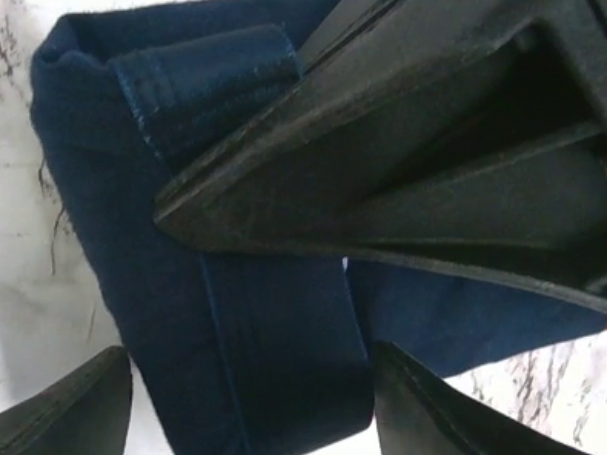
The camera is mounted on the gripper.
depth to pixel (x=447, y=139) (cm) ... 10.3
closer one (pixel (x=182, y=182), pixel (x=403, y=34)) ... pixel (x=403, y=34)
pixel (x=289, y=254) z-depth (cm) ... 12.4
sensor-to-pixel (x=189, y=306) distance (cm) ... 12.5
